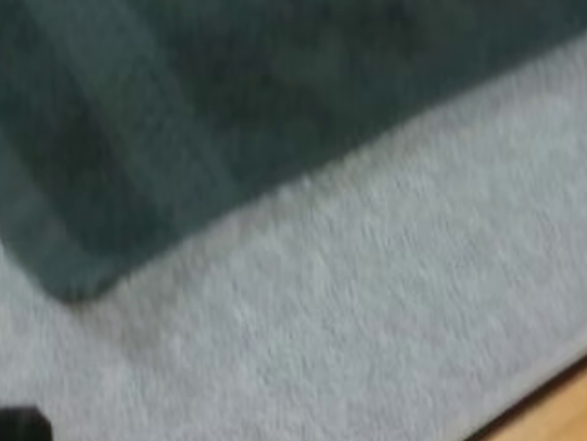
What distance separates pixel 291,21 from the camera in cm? 38.3 centimeters
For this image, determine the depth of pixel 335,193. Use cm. 37.5 centimeters
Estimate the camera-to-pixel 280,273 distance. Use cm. 36.3 centimeters
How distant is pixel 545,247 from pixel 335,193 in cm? 8.0 centimeters
